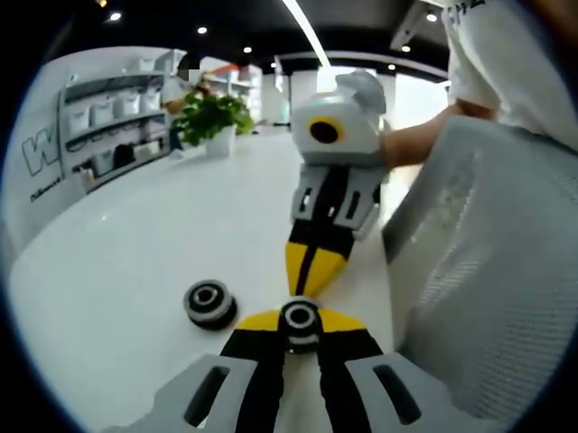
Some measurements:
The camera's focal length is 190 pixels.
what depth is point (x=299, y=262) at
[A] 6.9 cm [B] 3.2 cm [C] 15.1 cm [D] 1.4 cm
C
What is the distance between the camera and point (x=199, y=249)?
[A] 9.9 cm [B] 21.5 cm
B
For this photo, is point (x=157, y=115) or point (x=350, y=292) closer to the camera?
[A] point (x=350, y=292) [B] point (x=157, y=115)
A
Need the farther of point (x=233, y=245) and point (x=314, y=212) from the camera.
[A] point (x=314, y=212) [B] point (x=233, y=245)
B
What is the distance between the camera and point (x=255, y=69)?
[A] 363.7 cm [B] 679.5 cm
A
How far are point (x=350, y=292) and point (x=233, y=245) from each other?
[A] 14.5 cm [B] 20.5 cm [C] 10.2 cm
A
